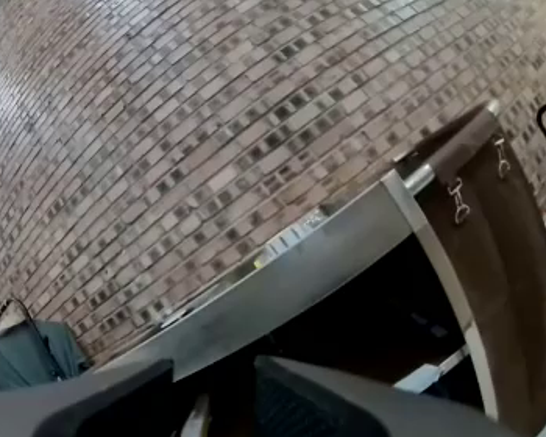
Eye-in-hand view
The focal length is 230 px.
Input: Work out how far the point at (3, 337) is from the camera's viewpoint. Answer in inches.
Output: Roughly 18.6 inches from the viewpoint.
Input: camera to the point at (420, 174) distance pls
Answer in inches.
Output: It's 12.1 inches away.
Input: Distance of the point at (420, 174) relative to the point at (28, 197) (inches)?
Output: Approximately 59.1 inches.
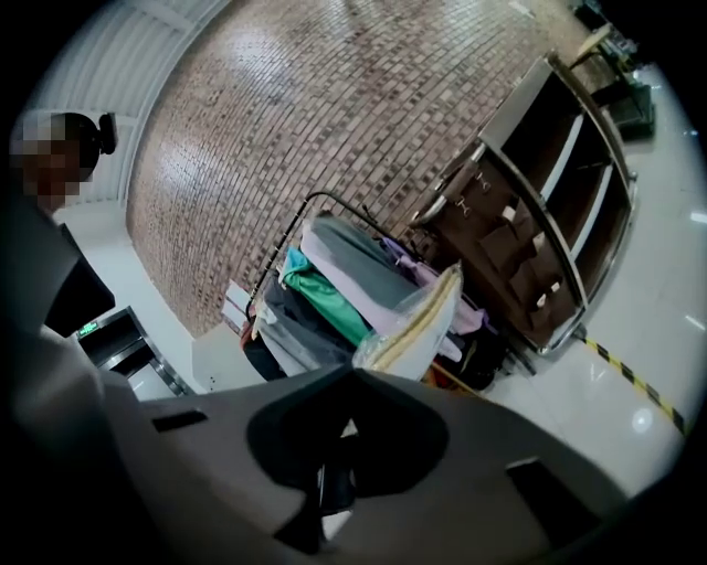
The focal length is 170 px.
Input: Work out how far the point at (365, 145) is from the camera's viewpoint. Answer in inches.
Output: Roughly 32.2 inches from the viewpoint.
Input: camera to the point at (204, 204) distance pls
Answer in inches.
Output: It's 43.8 inches away.
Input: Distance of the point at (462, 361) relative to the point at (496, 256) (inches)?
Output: Approximately 24.9 inches.
